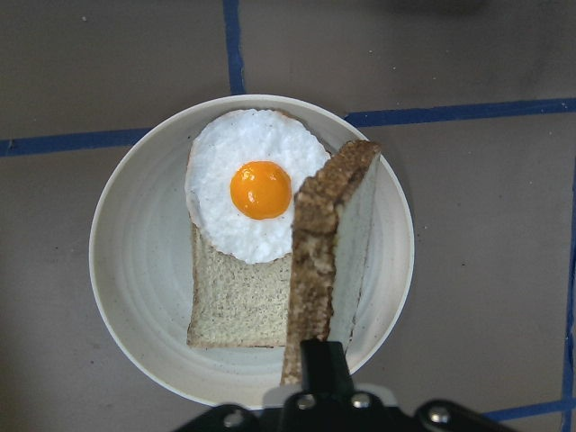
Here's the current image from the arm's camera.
the egg-topped slice near (239, 306) depth (from camera):
26.8cm
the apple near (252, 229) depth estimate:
Not in frame
the point at (476, 194) z distance from camera:
29.7cm
sensor-to-plate near (121, 271) distance:
25.8cm
the bread near (330, 252) distance from viewpoint:
15.9cm
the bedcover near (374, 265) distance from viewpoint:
Bedcover not found
the point at (33, 31) distance to camera:
24.4cm
